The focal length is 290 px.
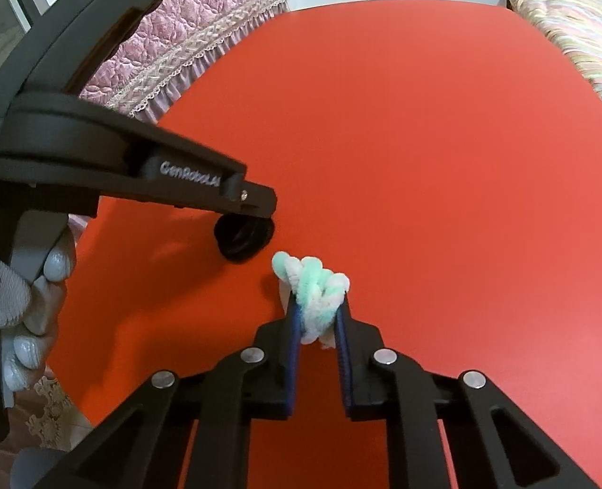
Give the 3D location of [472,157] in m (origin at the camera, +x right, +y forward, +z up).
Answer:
(0.112, 0.161, 0.056)

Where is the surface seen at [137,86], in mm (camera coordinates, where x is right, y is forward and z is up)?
(-231, 314, 214)

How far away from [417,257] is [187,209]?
0.544ft

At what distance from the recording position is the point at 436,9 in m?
0.34

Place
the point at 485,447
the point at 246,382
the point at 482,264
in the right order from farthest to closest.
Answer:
1. the point at 482,264
2. the point at 246,382
3. the point at 485,447

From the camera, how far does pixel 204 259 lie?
17.9cm

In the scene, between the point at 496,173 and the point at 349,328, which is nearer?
the point at 349,328

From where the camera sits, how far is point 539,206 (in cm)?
12.8

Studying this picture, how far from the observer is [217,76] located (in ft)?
1.16

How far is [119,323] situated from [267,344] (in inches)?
5.80

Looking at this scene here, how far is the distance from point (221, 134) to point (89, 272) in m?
0.18

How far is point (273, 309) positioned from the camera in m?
0.15

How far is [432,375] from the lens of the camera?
2.89 inches

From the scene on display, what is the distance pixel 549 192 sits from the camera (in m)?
0.13

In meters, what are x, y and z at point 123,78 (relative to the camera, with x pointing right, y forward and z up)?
(-0.242, 0.290, 0.216)

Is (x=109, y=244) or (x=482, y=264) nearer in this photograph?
(x=482, y=264)

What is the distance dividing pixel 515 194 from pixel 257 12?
59.8 cm

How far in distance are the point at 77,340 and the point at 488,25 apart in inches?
24.22

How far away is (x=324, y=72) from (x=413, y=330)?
10.52 inches

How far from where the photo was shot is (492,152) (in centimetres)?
15.8

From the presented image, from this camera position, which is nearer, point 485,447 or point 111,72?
point 485,447

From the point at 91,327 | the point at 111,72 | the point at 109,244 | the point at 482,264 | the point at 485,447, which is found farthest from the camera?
the point at 111,72

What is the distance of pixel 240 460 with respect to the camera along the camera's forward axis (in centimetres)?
4.9
